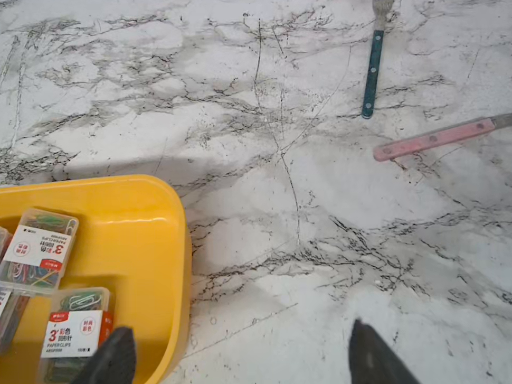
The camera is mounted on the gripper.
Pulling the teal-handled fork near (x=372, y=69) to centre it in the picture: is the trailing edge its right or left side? right
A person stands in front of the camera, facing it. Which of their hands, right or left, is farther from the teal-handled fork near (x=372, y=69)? right
